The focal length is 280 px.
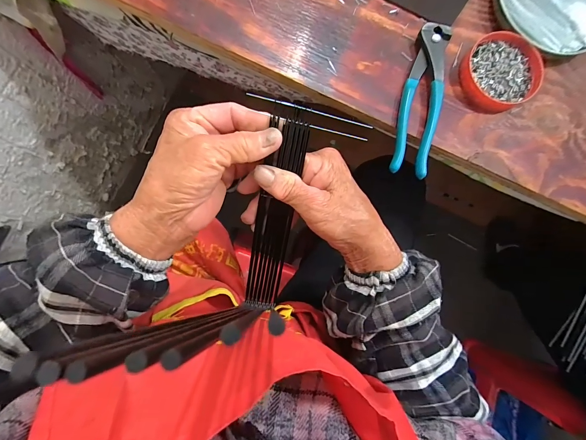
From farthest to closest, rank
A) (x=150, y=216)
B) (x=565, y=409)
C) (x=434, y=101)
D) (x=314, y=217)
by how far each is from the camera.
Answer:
(x=565, y=409) → (x=434, y=101) → (x=314, y=217) → (x=150, y=216)

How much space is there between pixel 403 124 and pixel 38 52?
28.35 inches

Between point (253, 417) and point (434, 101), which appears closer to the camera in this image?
point (253, 417)

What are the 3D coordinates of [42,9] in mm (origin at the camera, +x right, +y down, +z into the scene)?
(-383, -321, 433)

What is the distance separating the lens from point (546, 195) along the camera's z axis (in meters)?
0.309

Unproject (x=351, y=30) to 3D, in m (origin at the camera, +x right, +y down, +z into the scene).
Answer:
(0.065, -0.210, 0.316)

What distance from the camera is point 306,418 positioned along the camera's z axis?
0.522 ft

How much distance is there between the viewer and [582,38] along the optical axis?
12.70 inches

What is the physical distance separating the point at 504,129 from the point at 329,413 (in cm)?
33.8

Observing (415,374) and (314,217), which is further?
(415,374)

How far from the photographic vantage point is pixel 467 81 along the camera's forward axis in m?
0.312

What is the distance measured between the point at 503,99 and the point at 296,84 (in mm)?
226

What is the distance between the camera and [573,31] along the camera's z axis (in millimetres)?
326

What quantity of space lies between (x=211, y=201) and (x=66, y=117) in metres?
0.719

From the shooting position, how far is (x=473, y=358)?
1.027 m

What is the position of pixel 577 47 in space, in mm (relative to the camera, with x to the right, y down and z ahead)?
(322, -195, 322)

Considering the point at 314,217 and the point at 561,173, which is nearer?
the point at 314,217

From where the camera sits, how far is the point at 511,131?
0.315m

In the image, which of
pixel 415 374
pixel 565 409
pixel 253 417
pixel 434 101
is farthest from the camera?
pixel 565 409

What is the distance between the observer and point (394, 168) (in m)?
0.290

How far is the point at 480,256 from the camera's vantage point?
107.8 cm

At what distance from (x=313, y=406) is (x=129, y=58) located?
97.2 cm

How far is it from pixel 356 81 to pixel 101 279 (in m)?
0.299
